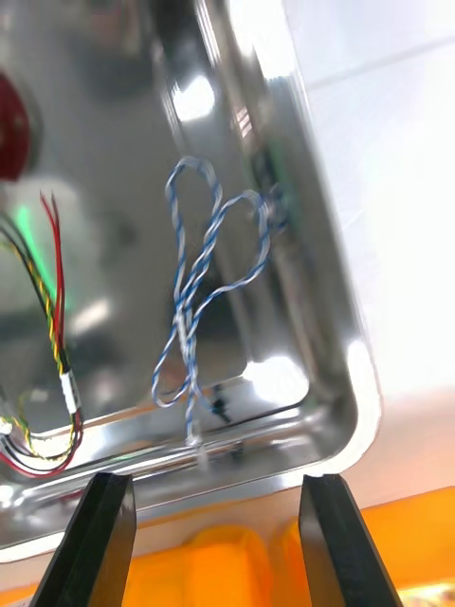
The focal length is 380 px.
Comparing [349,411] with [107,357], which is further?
[107,357]

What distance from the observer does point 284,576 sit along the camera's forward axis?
0.226m

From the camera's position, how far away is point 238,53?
18.4cm

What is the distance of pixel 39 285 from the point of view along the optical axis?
215 mm

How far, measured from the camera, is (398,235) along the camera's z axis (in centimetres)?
20.7

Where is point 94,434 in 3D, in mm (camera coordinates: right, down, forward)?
(-77, 81, 230)

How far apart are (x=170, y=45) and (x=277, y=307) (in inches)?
5.86

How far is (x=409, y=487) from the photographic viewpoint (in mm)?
232

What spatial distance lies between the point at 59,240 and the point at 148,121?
81 mm

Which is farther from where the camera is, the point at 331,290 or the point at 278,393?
the point at 278,393

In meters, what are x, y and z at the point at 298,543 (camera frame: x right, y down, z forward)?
(0.048, 0.147, 0.225)

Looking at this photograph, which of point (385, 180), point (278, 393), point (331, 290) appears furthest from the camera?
point (278, 393)

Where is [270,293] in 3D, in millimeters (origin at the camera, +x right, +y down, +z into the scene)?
(29, -5, 212)

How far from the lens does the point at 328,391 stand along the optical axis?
0.682ft

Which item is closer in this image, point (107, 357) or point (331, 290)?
point (331, 290)

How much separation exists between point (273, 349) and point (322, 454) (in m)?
0.062

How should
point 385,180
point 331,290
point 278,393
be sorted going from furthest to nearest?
1. point 278,393
2. point 385,180
3. point 331,290

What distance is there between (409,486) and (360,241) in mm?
156

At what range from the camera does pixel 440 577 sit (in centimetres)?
16.6

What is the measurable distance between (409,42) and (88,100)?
16.8cm

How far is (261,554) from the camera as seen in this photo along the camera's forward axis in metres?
0.234

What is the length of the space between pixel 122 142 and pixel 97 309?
0.306 feet

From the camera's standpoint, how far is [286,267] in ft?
0.678
